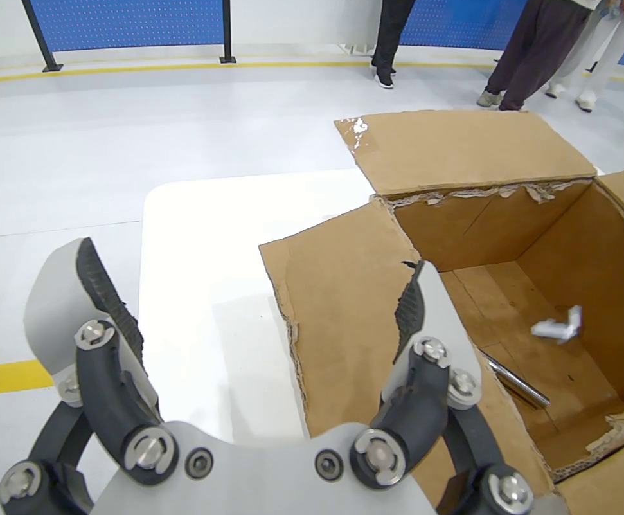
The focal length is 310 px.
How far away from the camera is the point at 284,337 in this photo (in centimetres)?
36.5

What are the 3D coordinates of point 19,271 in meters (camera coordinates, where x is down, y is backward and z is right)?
(0.059, -1.034, -1.167)

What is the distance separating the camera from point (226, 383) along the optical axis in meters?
0.317

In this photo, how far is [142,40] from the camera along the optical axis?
2256 millimetres

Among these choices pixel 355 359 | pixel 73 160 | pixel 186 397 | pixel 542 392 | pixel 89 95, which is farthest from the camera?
pixel 89 95

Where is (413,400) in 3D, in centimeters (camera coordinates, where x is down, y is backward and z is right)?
(3.3, -7.6, 2.3)

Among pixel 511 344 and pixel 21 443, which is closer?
pixel 511 344

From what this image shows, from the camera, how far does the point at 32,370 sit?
85.3cm

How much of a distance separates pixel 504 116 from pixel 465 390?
0.452 m

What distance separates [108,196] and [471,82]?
3199 millimetres

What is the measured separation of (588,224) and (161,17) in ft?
9.904

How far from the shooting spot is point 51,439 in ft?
0.208

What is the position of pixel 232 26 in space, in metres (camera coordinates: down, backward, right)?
(-1.970, -2.423, -0.652)

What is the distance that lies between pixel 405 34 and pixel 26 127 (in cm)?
319.9

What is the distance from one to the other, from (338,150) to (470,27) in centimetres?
230.9

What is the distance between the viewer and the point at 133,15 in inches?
82.76

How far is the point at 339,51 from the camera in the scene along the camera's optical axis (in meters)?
2.892

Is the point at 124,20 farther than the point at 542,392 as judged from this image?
Yes

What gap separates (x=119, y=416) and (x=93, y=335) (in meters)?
0.022

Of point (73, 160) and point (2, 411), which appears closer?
point (2, 411)

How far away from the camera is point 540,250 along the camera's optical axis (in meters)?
0.476

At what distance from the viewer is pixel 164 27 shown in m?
2.246

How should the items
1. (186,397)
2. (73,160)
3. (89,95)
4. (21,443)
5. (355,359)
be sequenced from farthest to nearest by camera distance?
(89,95)
(73,160)
(21,443)
(186,397)
(355,359)
